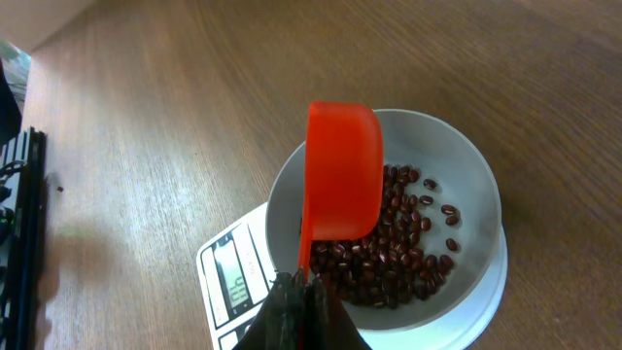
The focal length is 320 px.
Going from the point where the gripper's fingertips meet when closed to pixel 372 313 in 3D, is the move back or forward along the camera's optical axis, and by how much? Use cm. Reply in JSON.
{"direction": "forward", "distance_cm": 7.3}

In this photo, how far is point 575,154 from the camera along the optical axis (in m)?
0.215

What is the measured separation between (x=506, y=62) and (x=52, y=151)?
61.8 centimetres

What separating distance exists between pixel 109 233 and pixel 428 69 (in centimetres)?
38.3

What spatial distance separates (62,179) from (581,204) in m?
0.580

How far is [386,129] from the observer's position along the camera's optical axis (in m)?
0.191

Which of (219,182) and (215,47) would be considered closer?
(219,182)

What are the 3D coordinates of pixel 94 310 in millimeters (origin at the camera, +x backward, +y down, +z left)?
(-316, 138, 216)

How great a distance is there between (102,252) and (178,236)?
0.349 ft

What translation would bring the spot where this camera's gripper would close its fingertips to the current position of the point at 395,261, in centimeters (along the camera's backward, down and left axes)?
(-8.6, 1.5, -5.0)

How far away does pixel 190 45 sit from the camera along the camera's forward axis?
47.5 cm

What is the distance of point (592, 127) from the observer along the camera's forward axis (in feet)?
0.718

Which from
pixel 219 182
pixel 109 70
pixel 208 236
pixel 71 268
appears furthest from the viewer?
pixel 109 70

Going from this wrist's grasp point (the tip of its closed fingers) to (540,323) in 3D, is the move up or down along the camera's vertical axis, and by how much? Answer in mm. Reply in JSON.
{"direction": "down", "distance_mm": 52}

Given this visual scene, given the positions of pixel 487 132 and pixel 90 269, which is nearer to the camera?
pixel 487 132

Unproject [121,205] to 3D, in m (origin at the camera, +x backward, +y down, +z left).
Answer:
(-0.371, 0.037, 0.221)

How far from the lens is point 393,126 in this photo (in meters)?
0.188

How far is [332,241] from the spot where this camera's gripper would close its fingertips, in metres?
0.102

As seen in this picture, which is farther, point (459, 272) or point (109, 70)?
point (109, 70)

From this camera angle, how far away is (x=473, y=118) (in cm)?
25.5

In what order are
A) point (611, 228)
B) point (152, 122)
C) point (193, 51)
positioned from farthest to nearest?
point (193, 51), point (152, 122), point (611, 228)

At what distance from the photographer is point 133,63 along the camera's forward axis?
0.517m

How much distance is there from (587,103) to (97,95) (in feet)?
2.056

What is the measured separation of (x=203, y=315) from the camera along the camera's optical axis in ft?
0.877

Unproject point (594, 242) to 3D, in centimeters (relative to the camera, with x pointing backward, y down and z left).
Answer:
(-19.1, 4.1, -17.4)

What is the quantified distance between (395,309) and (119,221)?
12.86 inches

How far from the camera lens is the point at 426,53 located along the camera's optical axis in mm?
301
